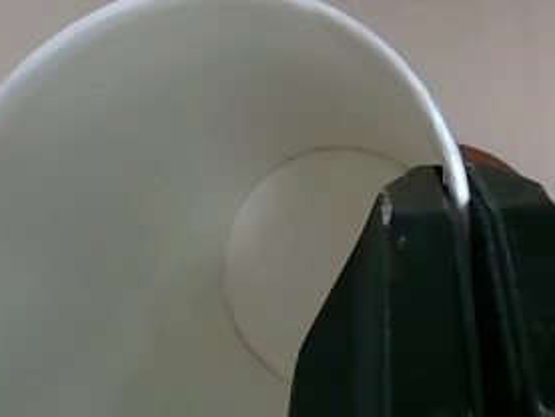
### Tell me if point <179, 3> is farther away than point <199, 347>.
nope

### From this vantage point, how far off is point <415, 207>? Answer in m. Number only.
0.08

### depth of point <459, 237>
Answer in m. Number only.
0.07

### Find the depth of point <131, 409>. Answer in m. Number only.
0.12

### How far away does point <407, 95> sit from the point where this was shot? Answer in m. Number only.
0.09

